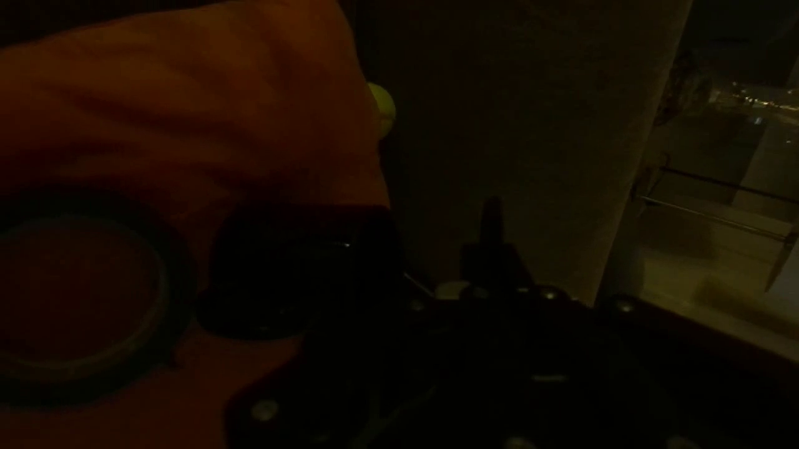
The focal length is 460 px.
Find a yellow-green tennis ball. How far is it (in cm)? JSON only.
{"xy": [389, 113], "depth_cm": 45.5}
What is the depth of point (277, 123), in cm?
29.1
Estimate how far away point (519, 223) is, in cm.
50.1
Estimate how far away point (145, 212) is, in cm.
23.2
